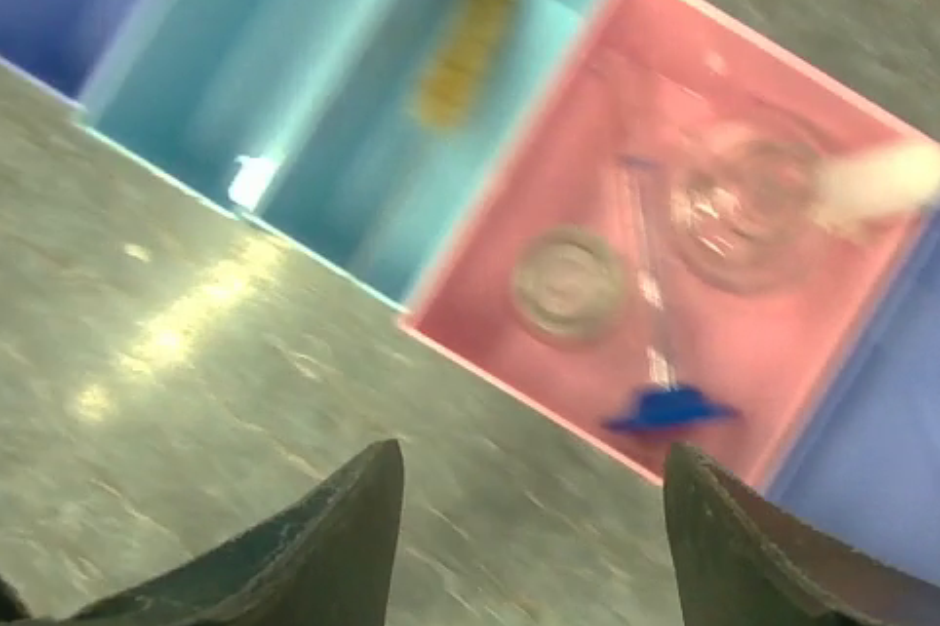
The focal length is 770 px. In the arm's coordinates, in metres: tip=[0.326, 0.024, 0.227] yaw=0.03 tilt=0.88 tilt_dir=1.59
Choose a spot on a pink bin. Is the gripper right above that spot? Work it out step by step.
Pink bin: at (660, 53)
Spot straight below the gripper: (528, 412)
Gap right in the image ≈ 0.060 m
Gap up in the image ≈ 0.161 m
Image right, in the arm's axes = (cos(yaw), sin(yaw)) = (cos(0.03), sin(0.03)) = (1.000, 0.030)
Image up, in the arm's axes = (-sin(yaw), cos(yaw)) = (-0.030, 1.000)
Move = gap right * image right + gap up * image up = 0.060 * (1.000, 0.030) + 0.161 * (-0.030, 1.000) = (0.055, 0.163) m
Goal = tip + move = (0.326, 0.024) + (0.055, 0.163) = (0.381, 0.187) m
Length of the move = sqrt(0.055^2 + 0.163^2) = 0.172 m
Lined up (within 0.02 m)? 0.172 >= 0.02, so no
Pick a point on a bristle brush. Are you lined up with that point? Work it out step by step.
Bristle brush: at (453, 82)
Spot straight below the gripper: (528, 412)
Gap right in the image ≈ -0.031 m
Gap up in the image ≈ 0.142 m
Image right, in the arm's axes = (cos(yaw), sin(yaw)) = (cos(0.03), sin(0.03)) = (1.000, 0.030)
Image up, in the arm's axes = (-sin(yaw), cos(yaw)) = (-0.030, 1.000)
Move = gap right * image right + gap up * image up = -0.031 * (1.000, 0.030) + 0.142 * (-0.030, 1.000) = (-0.035, 0.141) m
Goal = tip + move = (0.326, 0.024) + (-0.035, 0.141) = (0.291, 0.165) m
Length of the move = sqrt((-0.035)^2 + 0.141^2) = 0.145 m
Lined up (within 0.02 m)? 0.145 >= 0.02, so no
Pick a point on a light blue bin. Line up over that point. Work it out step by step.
Light blue bin: at (275, 49)
Spot straight below the gripper: (528, 412)
Gap right in the image ≈ -0.118 m
Gap up in the image ≈ 0.173 m
Image right, in the arm's axes = (cos(yaw), sin(yaw)) = (cos(0.03), sin(0.03)) = (1.000, 0.030)
Image up, in the arm's axes = (-sin(yaw), cos(yaw)) = (-0.030, 1.000)
Move = gap right * image right + gap up * image up = -0.118 * (1.000, 0.030) + 0.173 * (-0.030, 1.000) = (-0.123, 0.169) m
Goal = tip + move = (0.326, 0.024) + (-0.123, 0.169) = (0.203, 0.193) m
Length of the move = sqrt((-0.123)^2 + 0.169^2) = 0.209 m
Lined up before the move (within 0.02 m)? 0.209 >= 0.02, so no
